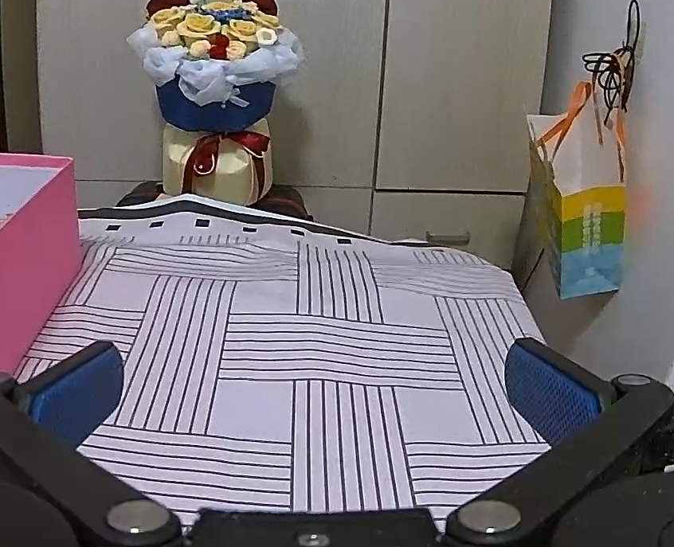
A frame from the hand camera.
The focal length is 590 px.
How far from the point at (x=637, y=341) is the bed near (x=311, y=361)? (in centimetres) Digits only.
56.0
How far from the point at (x=397, y=523) is the point at (x=319, y=204)? (in centimetres) Digits only.
115.8
How far from the point at (x=150, y=25) is the point at (x=449, y=92)? (in centimetres) Digits only.
59.0
